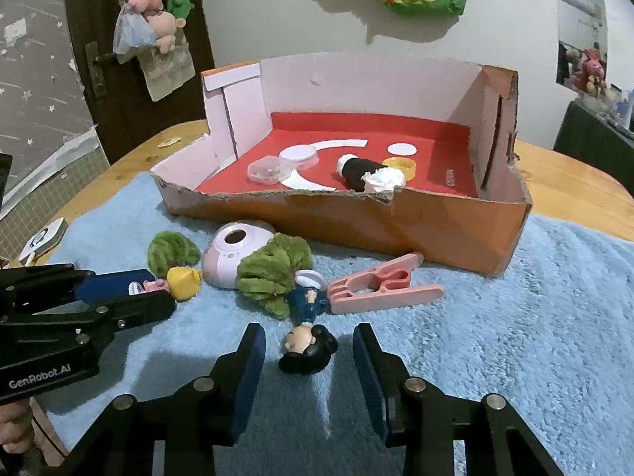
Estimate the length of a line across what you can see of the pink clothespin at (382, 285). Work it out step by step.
Physical size ≈ 2.4 cm
Edges: (375, 266), (390, 308)
Apparent size = sqrt((390 - 375)^2 + (308 - 266)^2) = 45 px
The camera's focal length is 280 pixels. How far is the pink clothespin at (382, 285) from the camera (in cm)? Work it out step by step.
Depth = focal length * physical size / apparent size = 280 * 2.4 / 45 = 14.9 cm
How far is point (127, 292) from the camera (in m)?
0.156
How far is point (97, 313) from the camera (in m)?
0.109
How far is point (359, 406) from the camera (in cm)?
10.8
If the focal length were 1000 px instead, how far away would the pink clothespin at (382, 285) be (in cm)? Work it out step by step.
Depth = focal length * physical size / apparent size = 1000 * 2.4 / 45 = 53.3 cm
